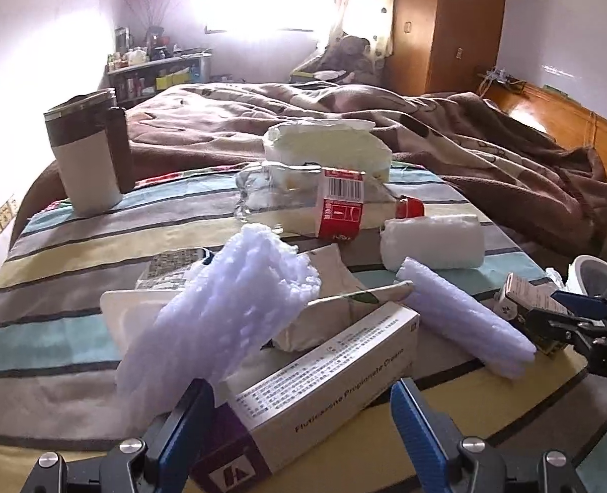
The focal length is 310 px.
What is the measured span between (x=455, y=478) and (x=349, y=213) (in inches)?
7.81

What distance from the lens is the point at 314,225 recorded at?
254 millimetres

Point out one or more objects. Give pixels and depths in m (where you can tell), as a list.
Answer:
- purple foam net (228, 312)
- torn paper bag (333, 302): 0.156 m
- striped cloth (57, 392): 0.129 m

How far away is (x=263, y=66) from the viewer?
2.283 meters

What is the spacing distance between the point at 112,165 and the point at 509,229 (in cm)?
68.4

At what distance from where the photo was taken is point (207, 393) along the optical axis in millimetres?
97

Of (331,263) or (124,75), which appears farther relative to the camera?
(124,75)

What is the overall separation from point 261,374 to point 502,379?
157mm

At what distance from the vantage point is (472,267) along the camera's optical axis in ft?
0.821

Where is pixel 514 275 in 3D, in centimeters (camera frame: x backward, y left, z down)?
(-20.1, -16.5, 1.6)

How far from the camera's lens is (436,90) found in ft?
5.841

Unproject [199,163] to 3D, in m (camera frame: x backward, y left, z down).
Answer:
(-0.496, 0.174, -0.147)

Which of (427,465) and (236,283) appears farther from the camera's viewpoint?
(236,283)

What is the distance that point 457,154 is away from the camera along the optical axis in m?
0.697

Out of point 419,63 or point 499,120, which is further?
point 419,63

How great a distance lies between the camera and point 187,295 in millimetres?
108

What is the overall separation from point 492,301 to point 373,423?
153mm

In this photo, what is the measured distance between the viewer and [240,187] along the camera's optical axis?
9.42 inches
